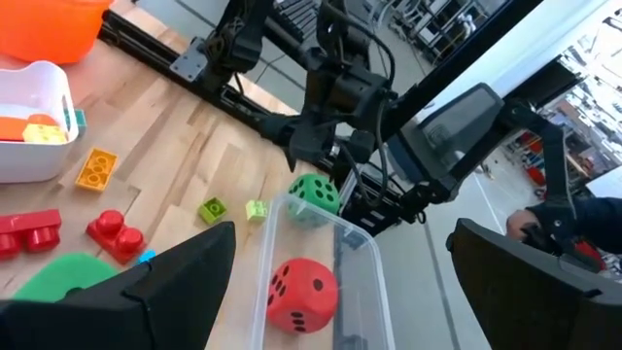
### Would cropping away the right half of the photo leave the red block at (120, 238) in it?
Yes.

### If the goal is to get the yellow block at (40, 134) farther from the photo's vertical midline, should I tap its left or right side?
Right.

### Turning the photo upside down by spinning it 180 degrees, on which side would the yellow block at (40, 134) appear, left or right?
Right.

